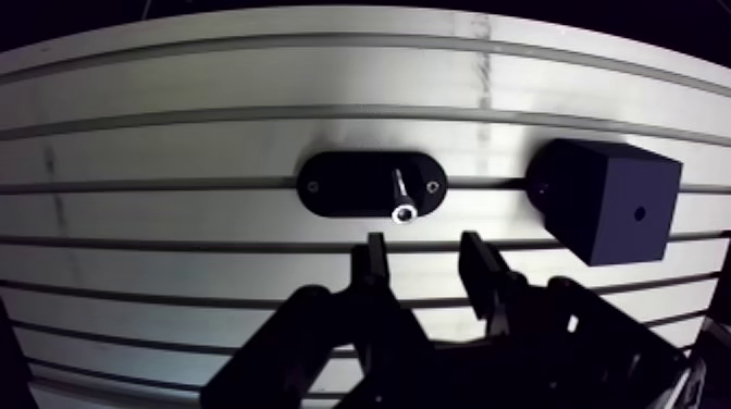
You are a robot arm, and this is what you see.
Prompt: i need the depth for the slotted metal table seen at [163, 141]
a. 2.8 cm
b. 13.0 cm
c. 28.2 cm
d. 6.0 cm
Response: c.

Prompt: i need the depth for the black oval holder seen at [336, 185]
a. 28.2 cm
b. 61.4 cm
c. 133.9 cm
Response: a.

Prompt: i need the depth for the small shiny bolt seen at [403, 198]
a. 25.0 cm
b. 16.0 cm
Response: a.

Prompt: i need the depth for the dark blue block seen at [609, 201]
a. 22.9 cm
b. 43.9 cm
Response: a.

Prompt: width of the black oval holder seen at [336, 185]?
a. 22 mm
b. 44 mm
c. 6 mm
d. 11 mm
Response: b.

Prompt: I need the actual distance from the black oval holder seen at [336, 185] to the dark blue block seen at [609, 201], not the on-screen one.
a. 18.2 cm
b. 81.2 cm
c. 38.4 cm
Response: a.

